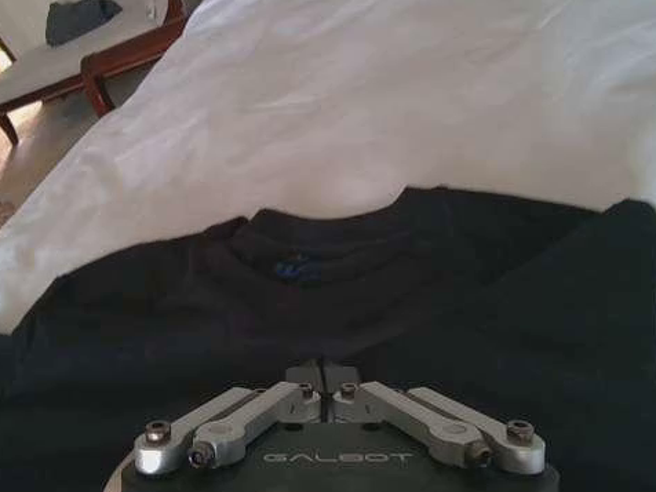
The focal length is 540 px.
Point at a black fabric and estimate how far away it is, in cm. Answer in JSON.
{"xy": [514, 306], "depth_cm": 29.5}
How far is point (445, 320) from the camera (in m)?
0.307
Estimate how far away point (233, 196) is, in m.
0.509
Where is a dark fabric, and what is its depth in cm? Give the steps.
Position in the image: (70, 19)
Endpoints: (47, 25), (118, 13)
Apparent span = sqrt((118 - 47)**2 + (25 - 13)**2) = 72 px
True span ~ 45.1 cm
Depth = focal length * true span / apparent span = 540 * 45.1 / 72 = 338.2 cm
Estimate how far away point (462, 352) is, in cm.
29.2
